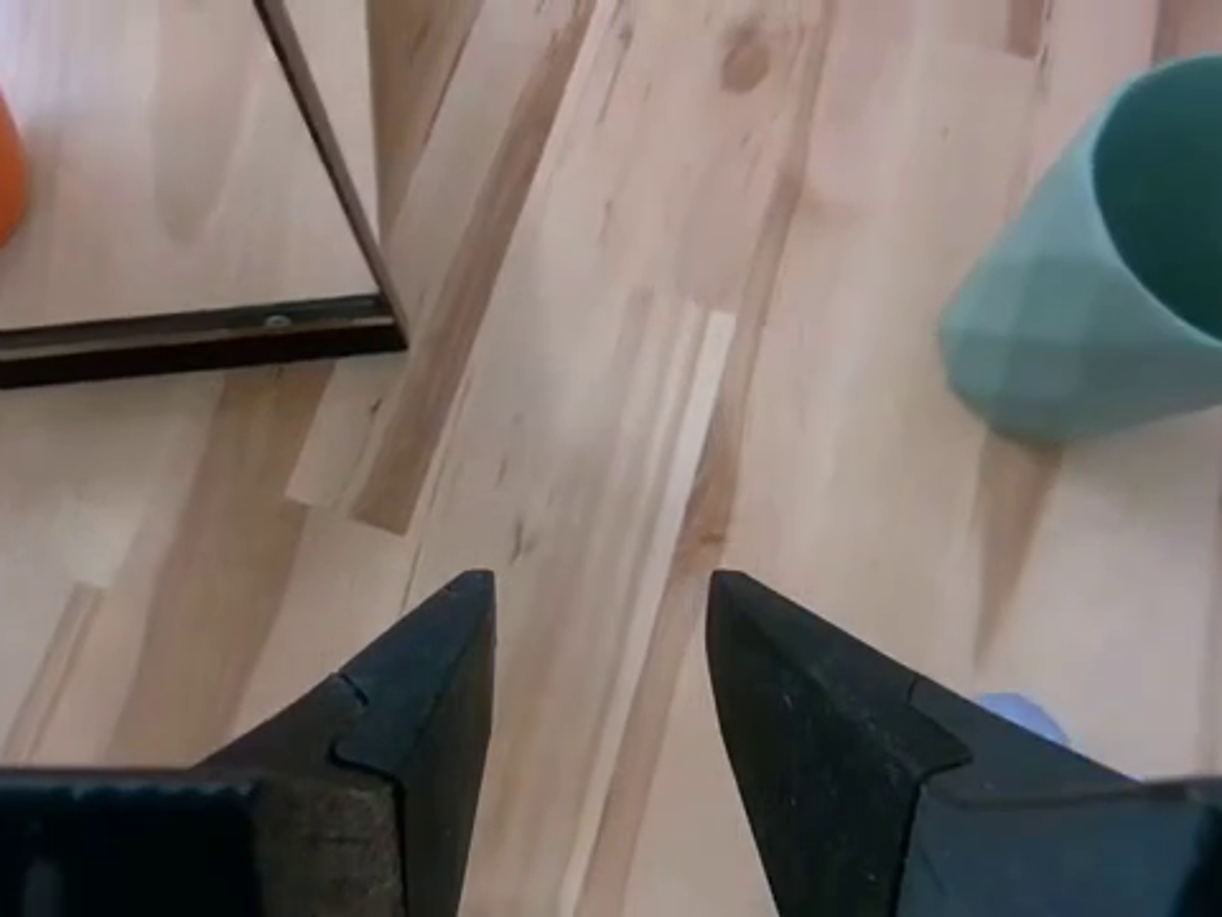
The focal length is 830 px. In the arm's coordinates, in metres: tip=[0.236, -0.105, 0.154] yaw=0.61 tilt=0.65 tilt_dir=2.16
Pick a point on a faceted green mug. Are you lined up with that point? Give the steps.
Faceted green mug: pixel (1146, 306)
Going straight down, the gripper lands at: (564, 678)
Gap right in the picture ≈ 0.139 m
Gap up in the picture ≈ 0.081 m
Picture right, in the arm's axes = (cos(yaw), sin(yaw)) = (cos(0.61), sin(0.61)) = (0.820, 0.573)
Picture up, in the arm's axes = (-sin(yaw), cos(yaw)) = (-0.573, 0.820)
Move = gap right × picture right + gap up × picture up = 0.139 × (0.820, 0.573) + 0.081 × (-0.573, 0.820) = (0.068, 0.146) m
Target = tip + move = (0.236, -0.105) + (0.068, 0.146) = (0.304, 0.041) m
Length of the move = √(0.068² + 0.146²) = 0.161 m
Lined up (within 0.02 m)? 0.161 ≥ 0.02, so no
